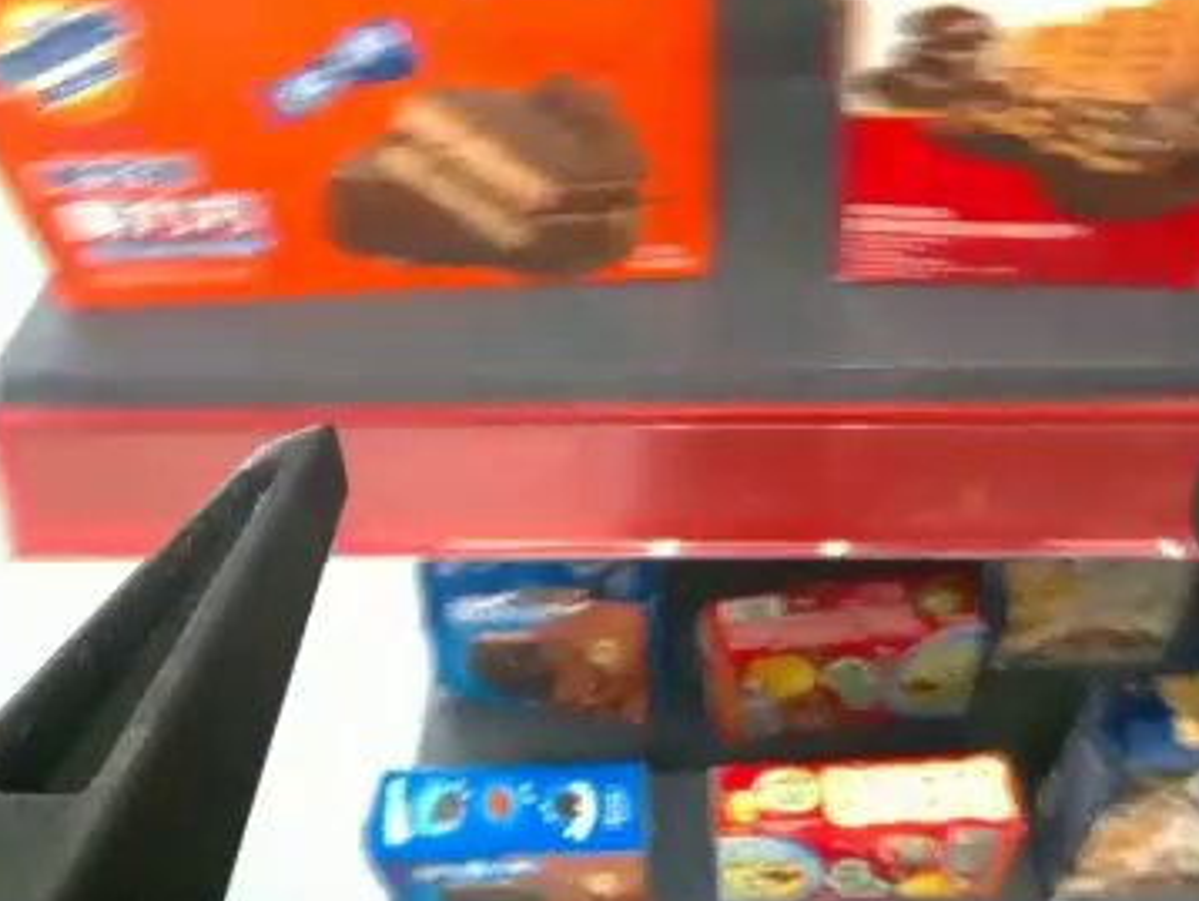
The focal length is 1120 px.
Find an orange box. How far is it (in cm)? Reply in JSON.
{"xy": [296, 105], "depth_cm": 23.5}
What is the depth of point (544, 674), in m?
0.578
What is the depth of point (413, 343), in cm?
26.4
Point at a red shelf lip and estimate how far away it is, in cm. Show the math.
Pixel: (869, 477)
Edge pixels: (868, 549), (869, 401)
Size in the image = sqrt((869 - 868)^2 + (549 - 401)^2) = 148 px
Actual size ≈ 3.5 cm
Distance = focal length * actual size / size in the image = 1120 * 3.5 / 148 = 26.5 cm
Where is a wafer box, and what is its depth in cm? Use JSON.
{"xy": [1076, 51], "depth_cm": 22.6}
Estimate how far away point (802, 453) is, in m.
0.254
